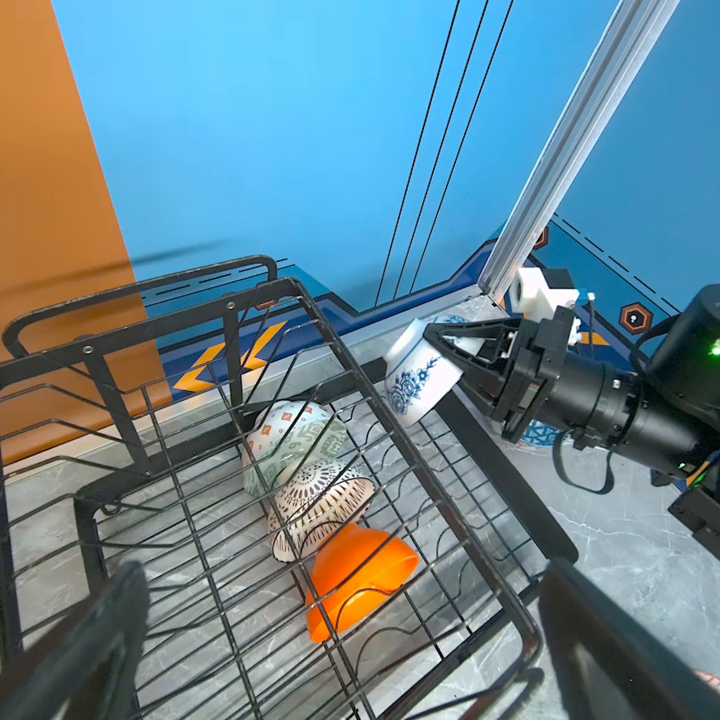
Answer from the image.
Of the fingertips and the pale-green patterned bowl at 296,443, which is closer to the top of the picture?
the pale-green patterned bowl at 296,443
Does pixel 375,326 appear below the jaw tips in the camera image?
no
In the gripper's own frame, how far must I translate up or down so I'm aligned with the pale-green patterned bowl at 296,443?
down: 15.6 centimetres
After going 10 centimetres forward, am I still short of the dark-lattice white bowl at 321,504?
yes
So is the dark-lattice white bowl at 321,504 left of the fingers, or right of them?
left
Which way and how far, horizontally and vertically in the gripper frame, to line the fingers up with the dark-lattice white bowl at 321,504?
left: 2.0 centimetres and down: 19.3 centimetres
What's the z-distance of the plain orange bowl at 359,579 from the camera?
roughly 35.2 centimetres
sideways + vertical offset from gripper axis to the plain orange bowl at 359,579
right: 1.3 centimetres and down: 23.5 centimetres
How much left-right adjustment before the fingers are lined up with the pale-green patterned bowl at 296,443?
left: 4.5 centimetres
